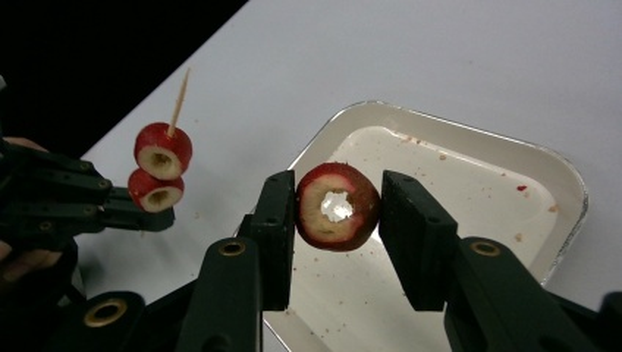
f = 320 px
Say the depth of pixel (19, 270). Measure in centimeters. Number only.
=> 20.3
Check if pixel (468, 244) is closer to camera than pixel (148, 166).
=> Yes
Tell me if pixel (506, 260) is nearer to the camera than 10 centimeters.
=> Yes
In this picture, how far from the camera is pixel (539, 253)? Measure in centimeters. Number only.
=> 14.1
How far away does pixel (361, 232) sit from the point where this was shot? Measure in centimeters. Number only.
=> 8.4
